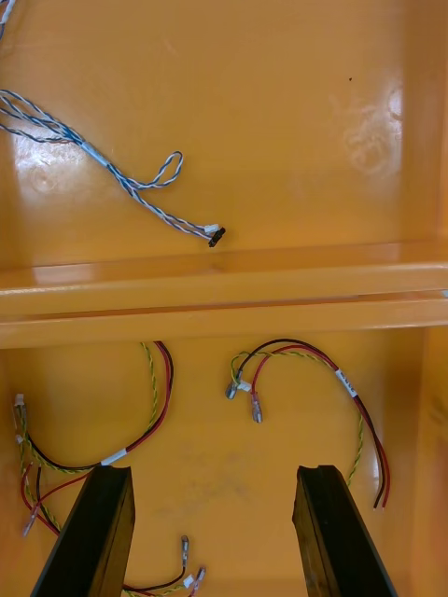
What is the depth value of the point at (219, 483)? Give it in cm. about 28.0 cm
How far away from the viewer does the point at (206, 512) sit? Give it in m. about 0.286 m
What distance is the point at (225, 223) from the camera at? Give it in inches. about 9.4 in
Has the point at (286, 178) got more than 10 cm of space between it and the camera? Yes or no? yes
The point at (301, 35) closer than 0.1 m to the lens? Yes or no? no
